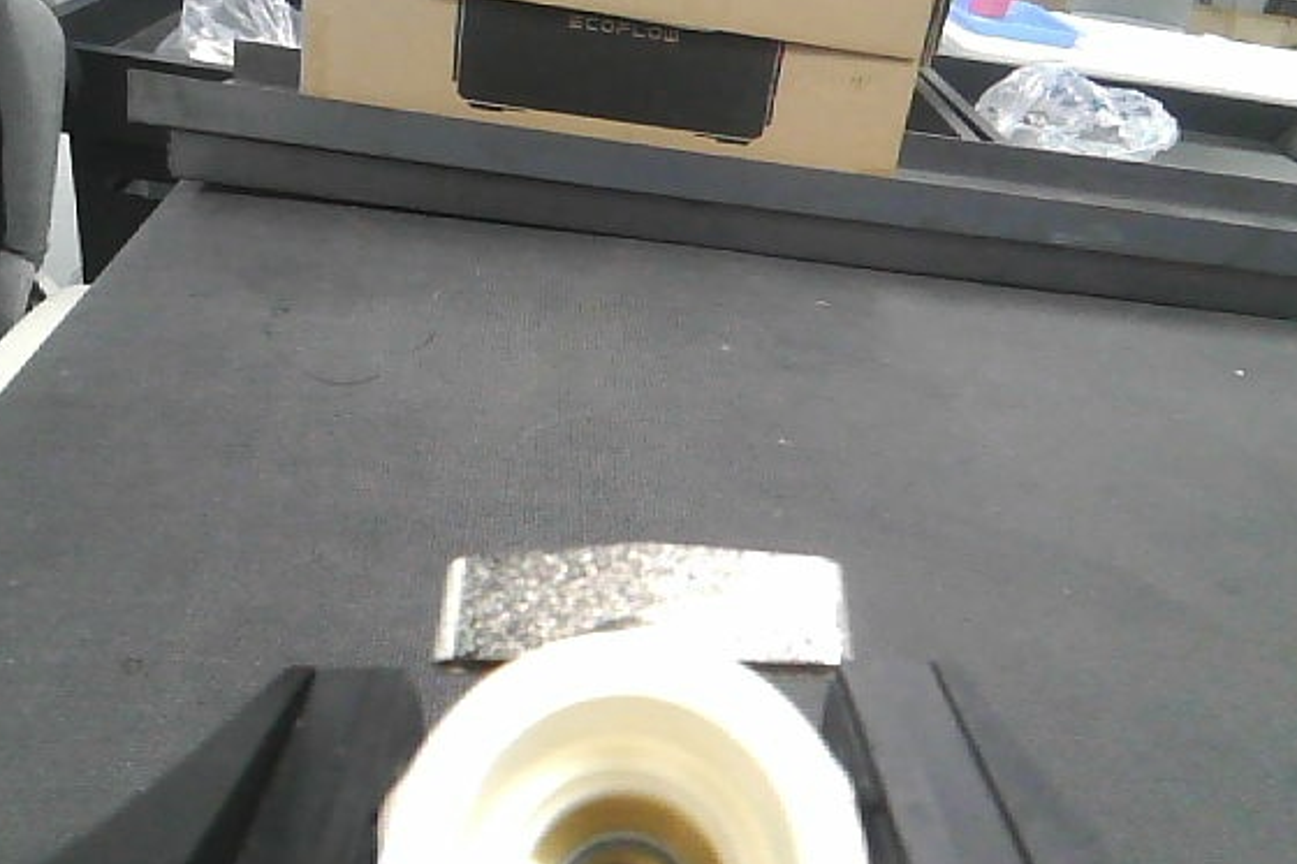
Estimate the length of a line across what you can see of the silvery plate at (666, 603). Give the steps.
True size: about 4.7 cm
Opposite edges: (443, 601), (844, 605)
Size in the image = sqrt((844 - 443)^2 + (605 - 601)^2) = 401 px
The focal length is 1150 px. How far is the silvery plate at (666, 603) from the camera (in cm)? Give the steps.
Depth = focal length * true size / size in the image = 1150 * 4.7 / 401 = 13.5 cm
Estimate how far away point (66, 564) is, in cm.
51.7
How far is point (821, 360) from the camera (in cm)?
80.0
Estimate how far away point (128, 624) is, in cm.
49.2
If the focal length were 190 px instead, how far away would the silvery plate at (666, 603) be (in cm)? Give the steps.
Depth = focal length * true size / size in the image = 190 * 4.7 / 401 = 2.2 cm
